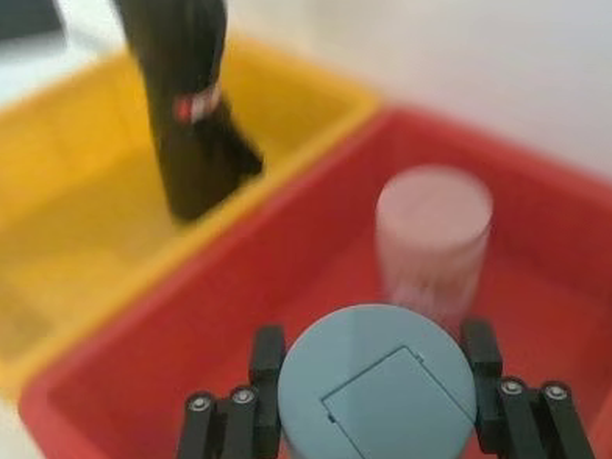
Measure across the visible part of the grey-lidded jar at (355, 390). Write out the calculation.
Physical size ~ 4.6 cm
Endpoints: (278, 395), (474, 383)
Size in the image = sqrt((474 - 278)**2 + (395 - 383)**2) = 196 px
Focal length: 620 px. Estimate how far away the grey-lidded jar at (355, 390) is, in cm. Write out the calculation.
Distance = focal length * physical size / size in the image = 620 * 4.6 / 196 = 14.6 cm
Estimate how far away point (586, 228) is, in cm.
30.1
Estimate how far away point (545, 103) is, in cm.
31.2
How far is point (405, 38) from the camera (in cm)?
34.3
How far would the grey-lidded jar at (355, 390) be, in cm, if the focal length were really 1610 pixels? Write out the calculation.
Distance = focal length * physical size / size in the image = 1610 * 4.6 / 196 = 37.8 cm
